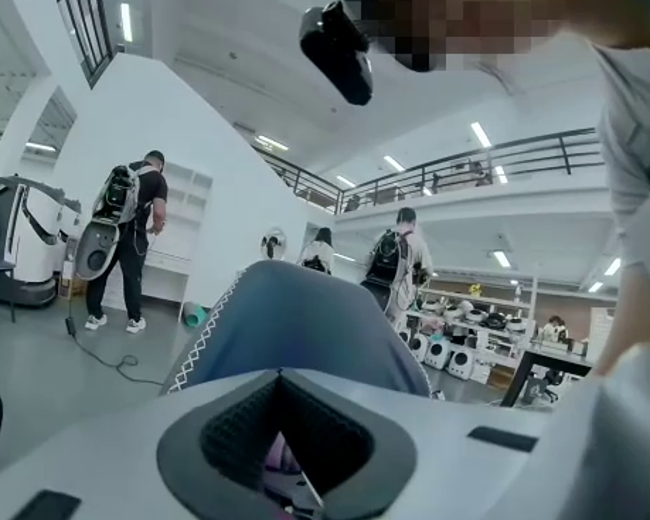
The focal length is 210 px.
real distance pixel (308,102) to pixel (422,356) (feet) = 22
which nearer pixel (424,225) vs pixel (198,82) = pixel (424,225)
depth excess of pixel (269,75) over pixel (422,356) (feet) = 5
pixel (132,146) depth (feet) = 6
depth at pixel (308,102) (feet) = 18
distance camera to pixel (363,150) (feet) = 19
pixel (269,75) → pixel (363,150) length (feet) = 11
